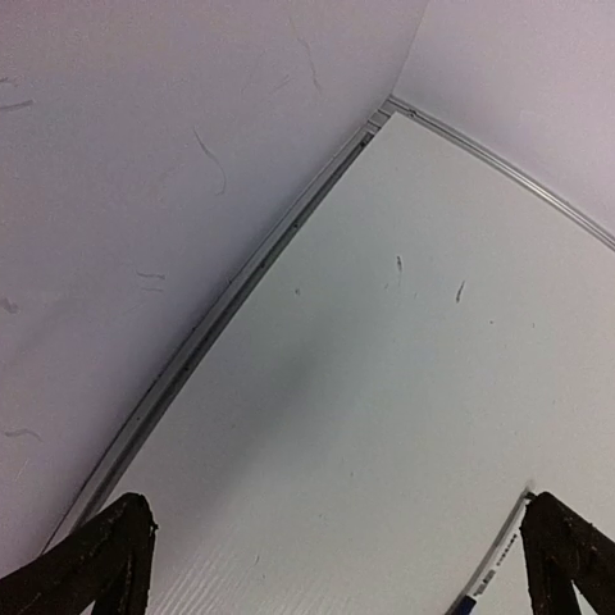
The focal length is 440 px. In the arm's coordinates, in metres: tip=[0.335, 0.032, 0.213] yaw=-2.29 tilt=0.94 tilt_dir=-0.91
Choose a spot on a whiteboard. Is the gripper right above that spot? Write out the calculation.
Whiteboard: at (445, 349)
Spot straight below the gripper: (264, 510)
Error right in the picture ≈ 0.146 m
Error up in the picture ≈ 0.134 m
Picture right, in the arm's axes = (cos(yaw), sin(yaw)) = (cos(-2.29), sin(-2.29)) = (-0.659, -0.752)
Picture up, in the arm's axes = (-sin(yaw), cos(yaw)) = (0.752, -0.659)
Move = error right * picture right + error up * picture up = 0.146 * (-0.659, -0.752) + 0.134 * (0.752, -0.659) = (0.005, -0.198) m
Target = tip + move = (0.335, 0.032) + (0.005, -0.198) = (0.340, -0.166) m
Length of the move = sqrt(0.005^2 + (-0.198)^2) = 0.198 m
Lined up (within 0.02 m)? 0.198 >= 0.02, so no
